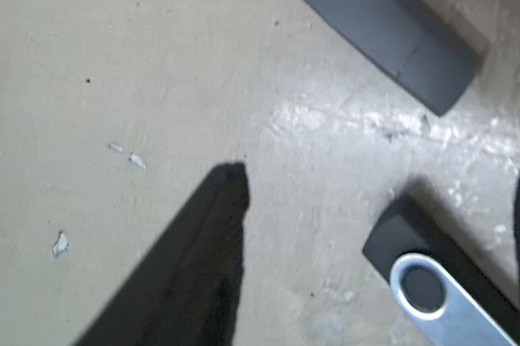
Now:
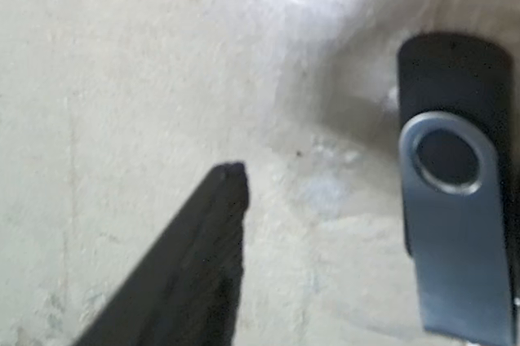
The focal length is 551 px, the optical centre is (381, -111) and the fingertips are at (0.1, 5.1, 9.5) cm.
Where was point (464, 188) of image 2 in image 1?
[433, 314]
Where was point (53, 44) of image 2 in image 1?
[134, 208]
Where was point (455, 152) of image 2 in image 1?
[428, 284]
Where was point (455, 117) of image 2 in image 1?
[426, 257]
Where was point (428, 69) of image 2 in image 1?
[404, 222]
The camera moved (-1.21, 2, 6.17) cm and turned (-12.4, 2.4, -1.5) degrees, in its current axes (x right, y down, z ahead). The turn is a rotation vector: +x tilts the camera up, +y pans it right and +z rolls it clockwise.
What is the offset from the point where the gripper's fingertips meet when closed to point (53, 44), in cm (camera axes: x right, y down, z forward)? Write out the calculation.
In image 1: (134, 208)
Lens distortion: small
Corrected for the turn = (134, 208) rotated by (12.4, -2.4, 1.5) degrees = (124, 63)
Disparity in x = 124 - 53 = 71 px
Pixels from centre = 124 - 381 = -257 px
Depth = (focal length * move right - pixels from centre * move ahead) / disparity = (551 * (-1.21) - (-257) * 6.17) / 71 = (-666.71 - (-1585.69)) / 71 = 918.98 / 71 = 12.9 cm
Right of the camera: about -7.7 cm
Down from the camera: about 3.4 cm
From the fingertips = (right, down, depth) - fingertips = (-7.7, 3.4, 12.9) - (0.1, 5.1, 9.5) = (-7.8, -1.7, 3.4) cm
If I closed now, would that point be between the fingertips? no
